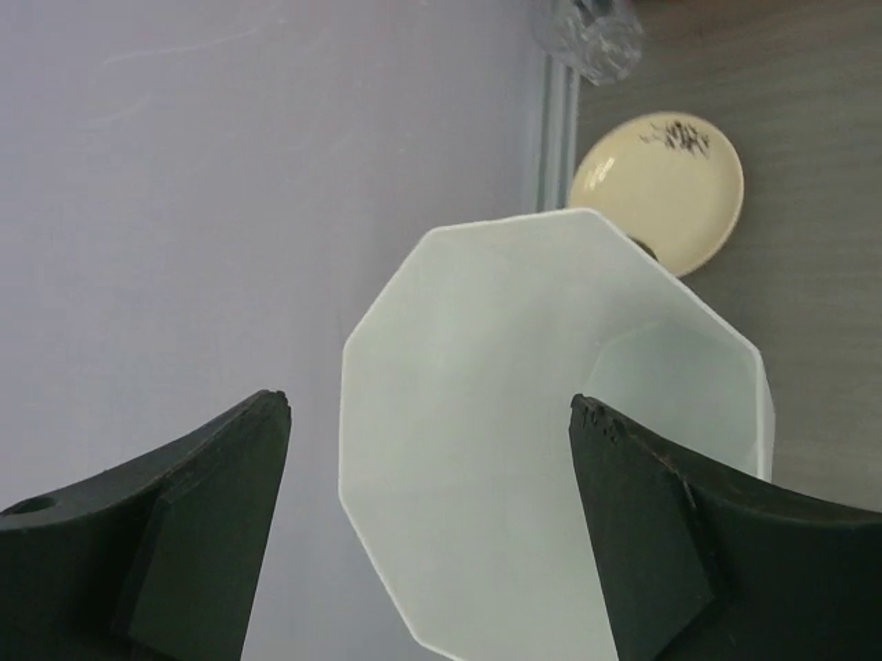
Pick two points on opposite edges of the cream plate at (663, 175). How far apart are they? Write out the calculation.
Physical span ≈ 14.5 cm
Edge pixels: (601, 140), (733, 225)
Span in pixels = √((733 - 601)² + (225 - 140)²) = 157 px
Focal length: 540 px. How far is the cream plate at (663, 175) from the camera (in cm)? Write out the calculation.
Distance from the camera = focal length × physical span / span in pixels = 540 × 14.5 / 157 = 49.9 cm
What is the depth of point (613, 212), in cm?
51.0
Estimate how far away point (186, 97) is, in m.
0.305
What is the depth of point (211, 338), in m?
0.323
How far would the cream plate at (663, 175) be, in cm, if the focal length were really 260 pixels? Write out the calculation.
Distance from the camera = focal length × physical span / span in pixels = 260 × 14.5 / 157 = 24.0 cm
